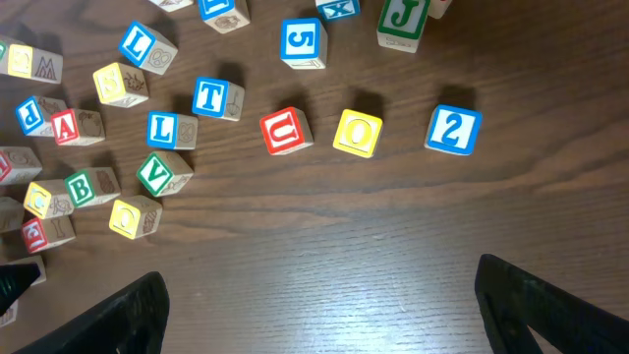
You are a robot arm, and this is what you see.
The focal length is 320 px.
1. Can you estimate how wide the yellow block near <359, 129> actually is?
2.9 cm
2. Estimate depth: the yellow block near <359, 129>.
23.3 cm
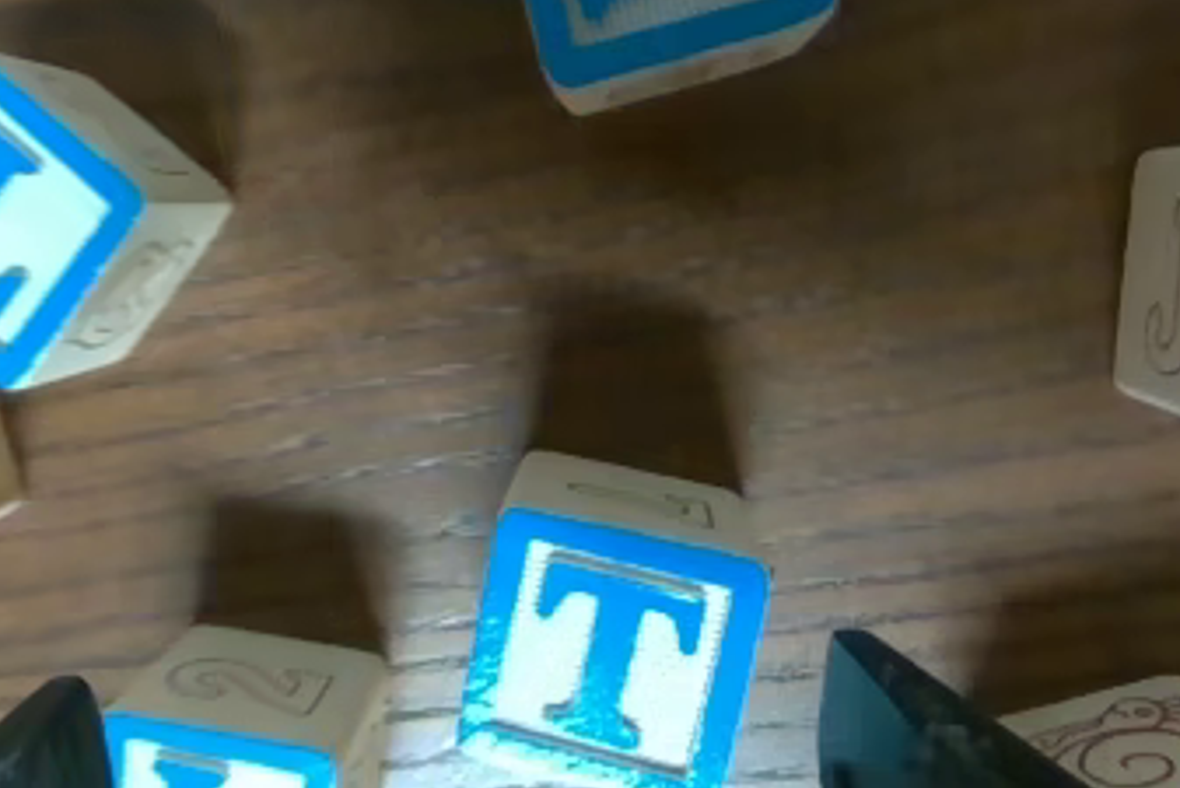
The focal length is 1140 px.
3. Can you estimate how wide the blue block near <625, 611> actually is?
3.0 cm
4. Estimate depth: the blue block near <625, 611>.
12.4 cm
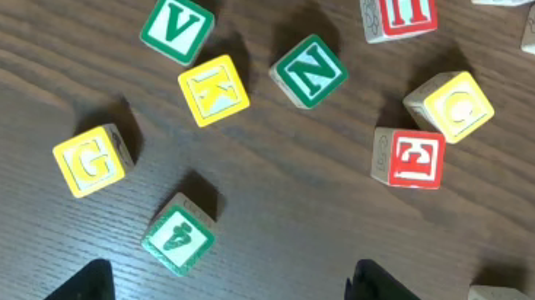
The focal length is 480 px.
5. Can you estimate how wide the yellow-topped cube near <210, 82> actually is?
3.1 cm
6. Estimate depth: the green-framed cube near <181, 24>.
24.8 cm
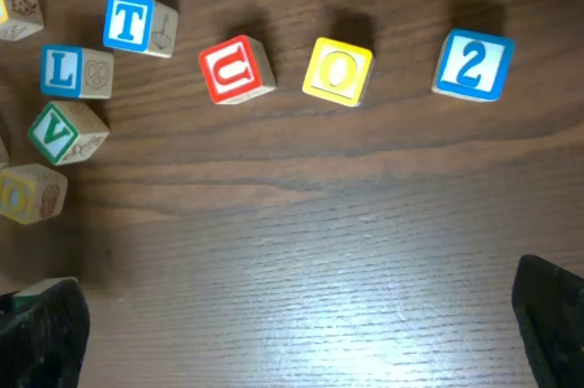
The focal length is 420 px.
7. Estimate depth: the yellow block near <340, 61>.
21.6 cm
